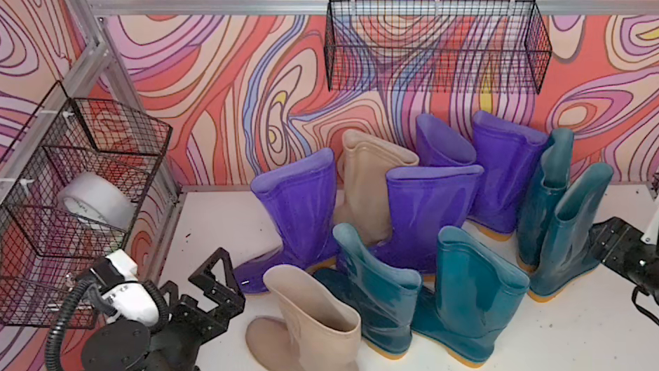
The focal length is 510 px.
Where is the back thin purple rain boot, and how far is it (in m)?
(438, 142), 0.982 m
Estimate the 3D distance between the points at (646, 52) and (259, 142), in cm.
83.3
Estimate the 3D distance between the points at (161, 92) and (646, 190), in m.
1.11
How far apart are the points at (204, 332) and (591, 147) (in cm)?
96.1
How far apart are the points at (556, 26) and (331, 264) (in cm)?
63.7
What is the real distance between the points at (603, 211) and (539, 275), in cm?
16.5
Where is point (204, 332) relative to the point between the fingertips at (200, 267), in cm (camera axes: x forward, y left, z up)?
-7.1, -3.1, -6.7
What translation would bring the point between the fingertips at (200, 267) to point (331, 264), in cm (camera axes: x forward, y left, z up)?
40.6, -11.2, -1.9
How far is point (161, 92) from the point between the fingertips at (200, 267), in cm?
58.7
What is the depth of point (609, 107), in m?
1.12
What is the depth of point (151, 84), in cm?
104.0
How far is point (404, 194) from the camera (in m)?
0.91
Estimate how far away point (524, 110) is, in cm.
111.9
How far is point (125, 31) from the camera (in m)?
0.96
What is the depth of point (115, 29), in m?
0.96
